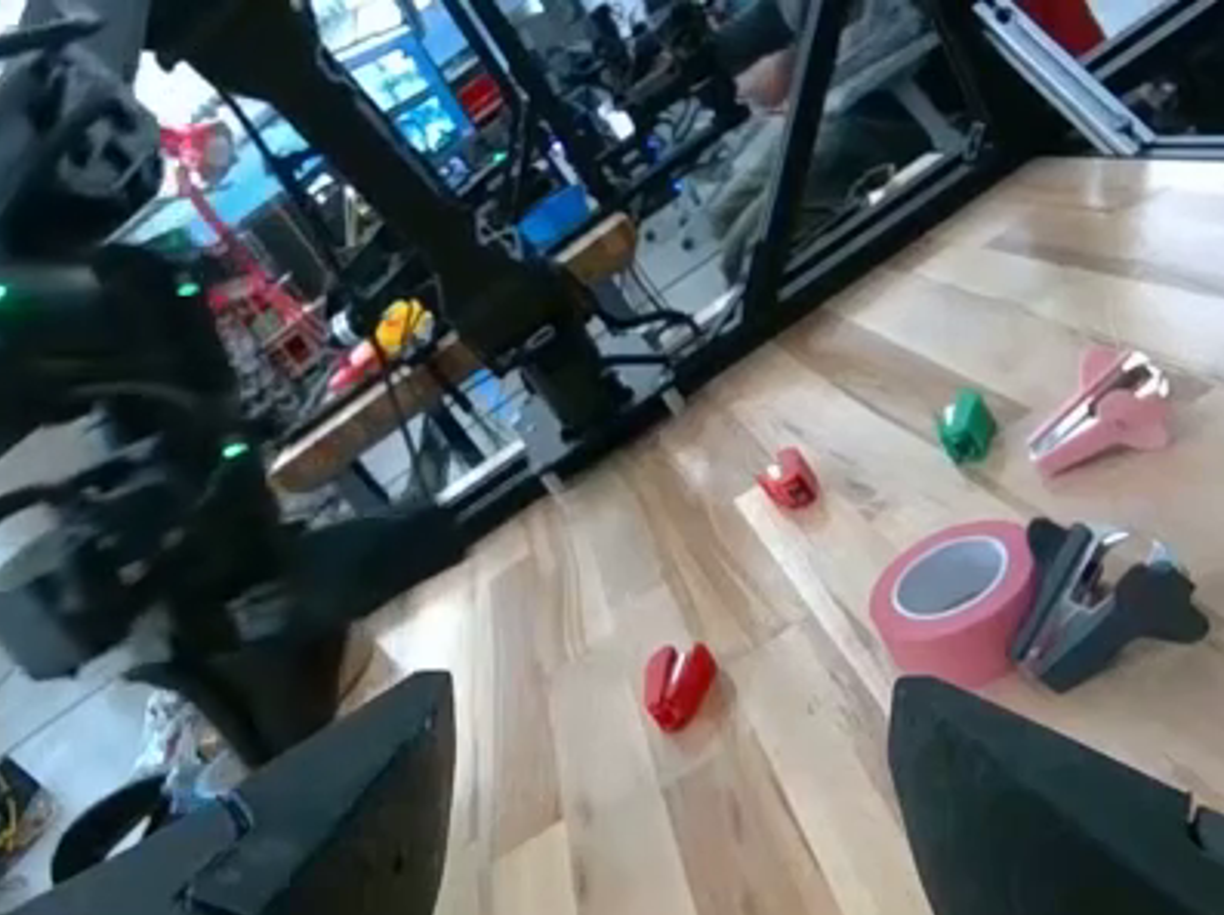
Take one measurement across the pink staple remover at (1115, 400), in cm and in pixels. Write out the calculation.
Actual span ~ 4.4 cm
Edge pixels: (1051, 417), (1167, 388)
Apparent span = sqrt((1167 - 1051)**2 + (417 - 388)**2) = 120 px
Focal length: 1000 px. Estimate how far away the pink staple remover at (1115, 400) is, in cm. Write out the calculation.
Distance = focal length * actual span / apparent span = 1000 * 4.4 / 120 = 36.7 cm
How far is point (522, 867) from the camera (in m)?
0.410
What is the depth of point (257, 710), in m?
0.367
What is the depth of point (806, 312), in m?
0.742
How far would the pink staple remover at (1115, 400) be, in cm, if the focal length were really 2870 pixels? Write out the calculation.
Distance = focal length * actual span / apparent span = 2870 * 4.4 / 120 = 105.2 cm
